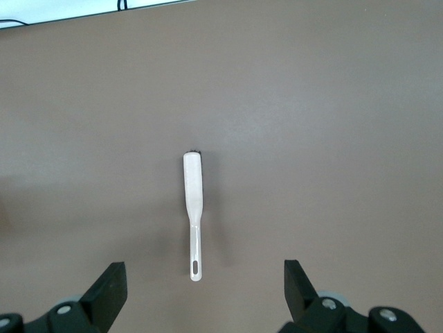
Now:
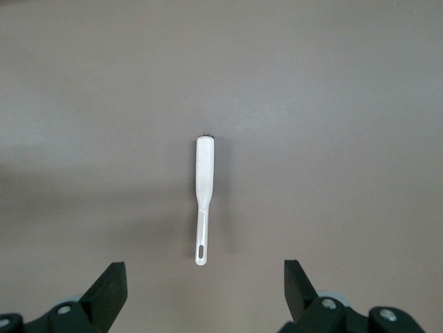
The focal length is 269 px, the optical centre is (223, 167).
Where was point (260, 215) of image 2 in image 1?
[253, 225]
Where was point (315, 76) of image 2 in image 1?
[296, 85]
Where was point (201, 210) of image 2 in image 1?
[193, 225]
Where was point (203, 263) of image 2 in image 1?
[199, 278]
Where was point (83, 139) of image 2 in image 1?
[73, 163]
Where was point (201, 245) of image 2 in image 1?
[195, 261]
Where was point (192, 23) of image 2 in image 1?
[172, 43]
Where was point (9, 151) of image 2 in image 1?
[1, 181]
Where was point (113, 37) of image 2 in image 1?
[97, 62]
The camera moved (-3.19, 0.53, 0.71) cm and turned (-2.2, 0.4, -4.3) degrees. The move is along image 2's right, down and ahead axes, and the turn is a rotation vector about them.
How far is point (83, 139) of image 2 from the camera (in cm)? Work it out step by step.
In image 1: (73, 163)
Lens distortion: small
Corrected for the turn = (73, 163) rotated by (2.2, -0.4, 4.3) degrees = (71, 141)
Shift in x = 71 - 83 = -12 px
Pixels from centre = 71 - 223 = -152 px
Depth = (focal length × move right - pixels from centre × move ahead) / shift = (269 × (-3.19) - (-152) × 0.71) / (-12) = (-858.11 - (-107.92)) / (-12) = -750.19 / (-12) = 62.5 cm
